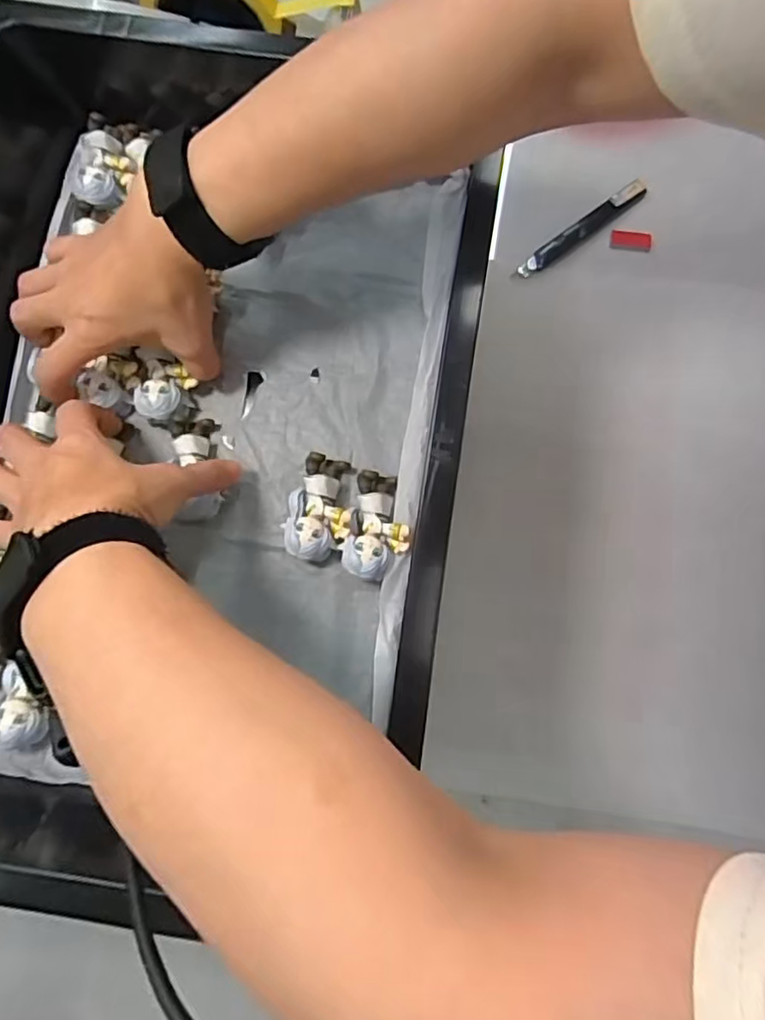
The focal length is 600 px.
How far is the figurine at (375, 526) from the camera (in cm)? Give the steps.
Edges: (390, 477), (367, 582)
Physical size across the view ≈ 6.4 cm
Apparent size = √((390 - 367)² + (582 - 477)²) = 107 px
Distance from the camera = focal length · physical size / apparent size = 600 · 6.4 / 107 = 35.9 cm
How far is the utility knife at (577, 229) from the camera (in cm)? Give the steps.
Edges: (517, 277), (645, 185)
Physical size across the view ≈ 13.2 cm
Apparent size = √((645 - 517)² + (277 - 185)²) = 158 px
Distance from the camera = focal length · physical size / apparent size = 600 · 13.2 / 158 = 50.1 cm
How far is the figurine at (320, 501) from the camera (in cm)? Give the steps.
Edges: (332, 459), (308, 563)
Physical size across the view ≈ 6.5 cm
Apparent size = √((332 - 308)² + (563 - 459)²) = 107 px
Distance from the camera = focal length · physical size / apparent size = 600 · 6.5 / 107 = 36.4 cm
